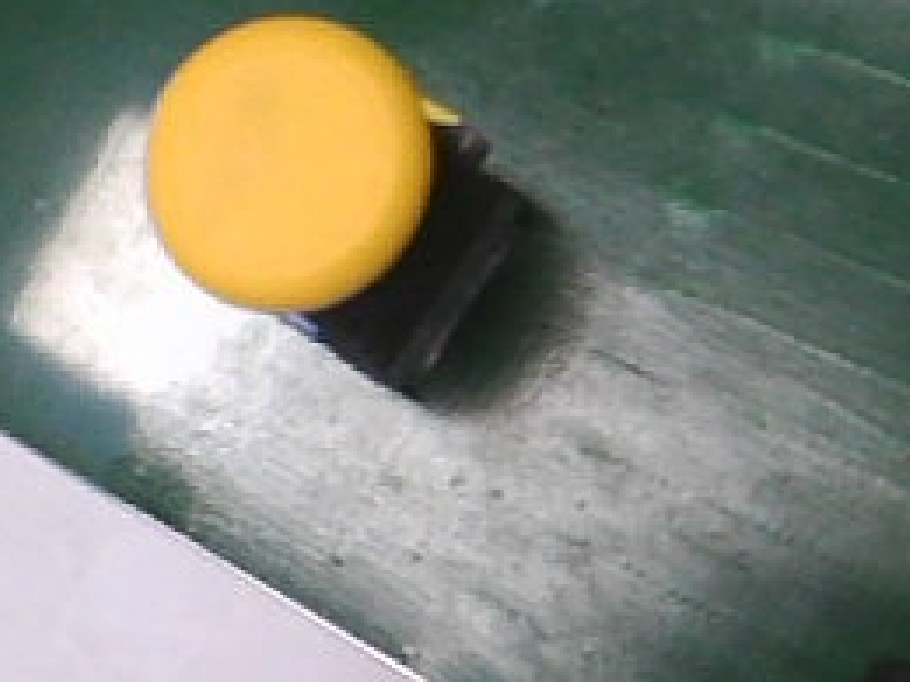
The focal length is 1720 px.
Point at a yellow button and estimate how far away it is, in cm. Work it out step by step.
Location: (292, 152)
Endpoints: (290, 19), (290, 309)
Span in pixels = 309 − 19 = 290 px
Real span ≈ 3.6 cm
Depth = focal length × real span ÷ span in pixels = 1720 × 3.6 ÷ 290 = 21.4 cm
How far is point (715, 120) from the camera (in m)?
0.275
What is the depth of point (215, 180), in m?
0.213
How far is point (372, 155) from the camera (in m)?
0.209
